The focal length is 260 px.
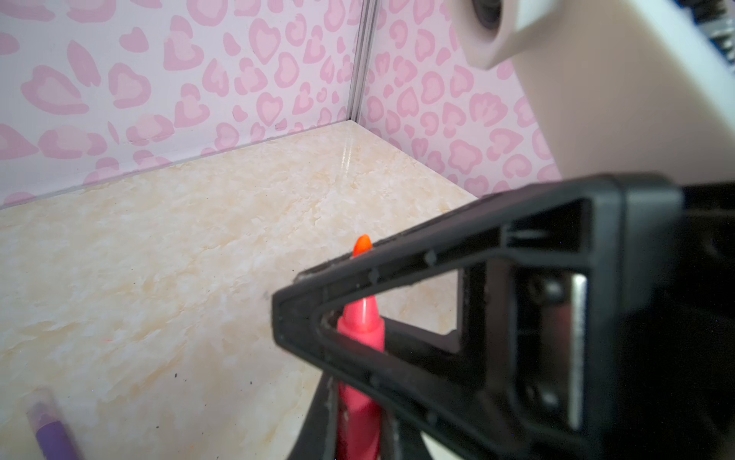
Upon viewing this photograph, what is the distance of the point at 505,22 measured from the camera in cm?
6.6

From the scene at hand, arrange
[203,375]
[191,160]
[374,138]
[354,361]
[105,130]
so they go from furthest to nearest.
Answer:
[374,138], [191,160], [105,130], [203,375], [354,361]

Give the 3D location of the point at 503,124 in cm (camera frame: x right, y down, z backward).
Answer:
(33.5, -22.8, -59.3)

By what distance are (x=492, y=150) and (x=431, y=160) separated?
167 millimetres

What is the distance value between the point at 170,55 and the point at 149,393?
0.490 metres

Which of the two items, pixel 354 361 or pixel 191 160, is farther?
pixel 191 160

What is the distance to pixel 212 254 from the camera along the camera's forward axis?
382 mm

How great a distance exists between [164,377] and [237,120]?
1.651 feet

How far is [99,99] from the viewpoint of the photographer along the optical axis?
16.19 inches

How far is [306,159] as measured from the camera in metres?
0.607

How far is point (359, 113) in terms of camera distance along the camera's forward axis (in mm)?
844

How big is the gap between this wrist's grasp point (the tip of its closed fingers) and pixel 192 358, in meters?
0.277

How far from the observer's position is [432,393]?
65 millimetres

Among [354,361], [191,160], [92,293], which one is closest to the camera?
[354,361]

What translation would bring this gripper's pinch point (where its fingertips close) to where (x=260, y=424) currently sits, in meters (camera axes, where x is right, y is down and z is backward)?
(-0.097, 0.131, -0.163)

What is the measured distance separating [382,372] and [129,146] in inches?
24.04

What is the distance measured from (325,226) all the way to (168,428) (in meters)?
0.312

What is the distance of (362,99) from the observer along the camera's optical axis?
82.3 cm

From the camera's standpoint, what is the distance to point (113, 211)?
0.402 m

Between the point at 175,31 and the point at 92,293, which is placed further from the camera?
the point at 175,31

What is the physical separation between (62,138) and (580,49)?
62.5 cm

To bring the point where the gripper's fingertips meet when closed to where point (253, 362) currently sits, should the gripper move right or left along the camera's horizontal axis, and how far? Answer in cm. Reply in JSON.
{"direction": "left", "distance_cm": 11.9}

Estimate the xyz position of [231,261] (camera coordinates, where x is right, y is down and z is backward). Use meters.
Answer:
(-0.186, 0.043, -0.381)

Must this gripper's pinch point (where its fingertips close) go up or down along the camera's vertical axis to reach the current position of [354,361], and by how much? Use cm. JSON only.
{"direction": "up", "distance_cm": 1.8}

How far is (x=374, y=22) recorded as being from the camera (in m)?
0.690

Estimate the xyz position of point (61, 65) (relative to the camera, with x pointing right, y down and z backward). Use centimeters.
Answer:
(-42.1, -21.9, -36.6)

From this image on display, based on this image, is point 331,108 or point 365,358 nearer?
point 365,358
